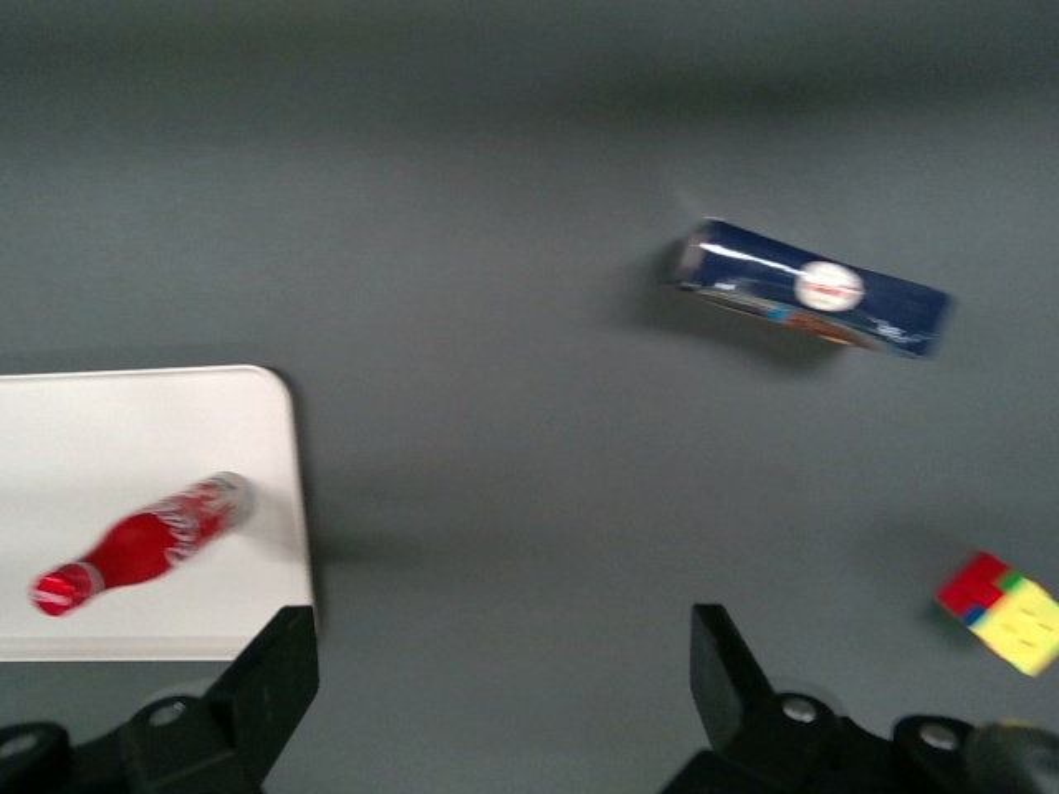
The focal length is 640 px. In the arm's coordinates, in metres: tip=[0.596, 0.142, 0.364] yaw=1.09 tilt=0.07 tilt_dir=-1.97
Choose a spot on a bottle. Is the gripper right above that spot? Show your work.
Bottle: at (162, 533)
Spot straight below the gripper: (557, 401)
Error right in the picture ≈ -0.276 m
Error up in the picture ≈ -0.075 m
Picture right, in the arm's axes = (cos(yaw), sin(yaw)) = (cos(1.09), sin(1.09)) = (0.462, 0.887)
Picture up, in the arm's axes = (-sin(yaw), cos(yaw)) = (-0.887, 0.462)
Move = error right · picture right + error up · picture up = -0.276 · (0.462, 0.887) + (-0.075) · (-0.887, 0.462) = (-0.061, -0.279) m
Goal = tip + move = (0.596, 0.142) + (-0.061, -0.279) = (0.535, -0.137) m
Length of the move = √((-0.061)² + (-0.279)²) = 0.286 m
Lined up (within 0.02 m)? 0.286 ≥ 0.02, so no
